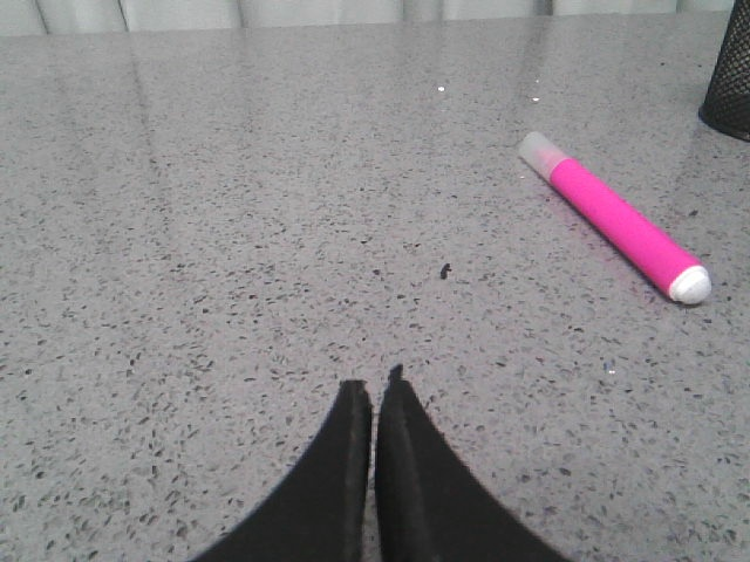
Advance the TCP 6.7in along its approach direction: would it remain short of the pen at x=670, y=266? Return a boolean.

false

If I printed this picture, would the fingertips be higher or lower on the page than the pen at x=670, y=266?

lower

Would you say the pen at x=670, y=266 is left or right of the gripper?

right

